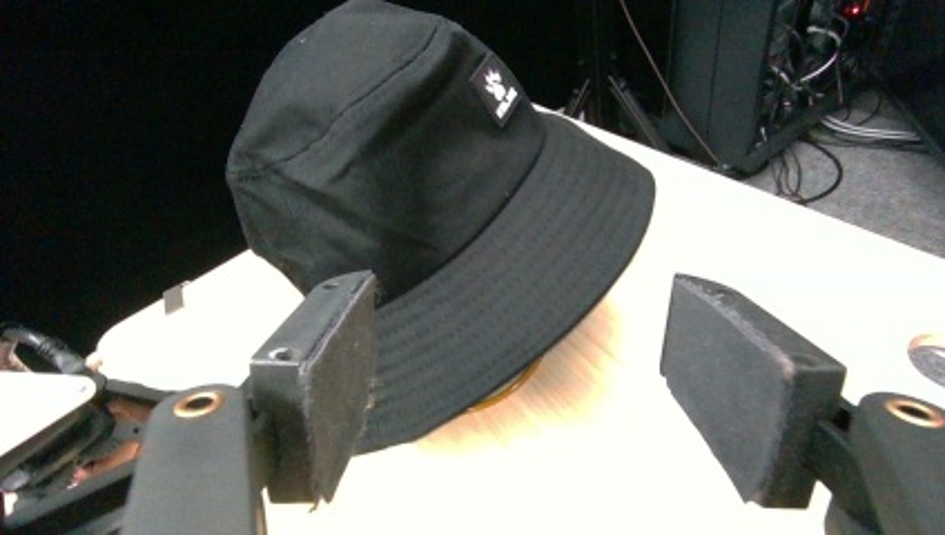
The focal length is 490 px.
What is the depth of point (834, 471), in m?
0.064
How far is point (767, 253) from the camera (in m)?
0.393
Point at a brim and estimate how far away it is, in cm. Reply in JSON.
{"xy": [524, 279], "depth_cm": 23.3}
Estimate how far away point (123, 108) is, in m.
0.959
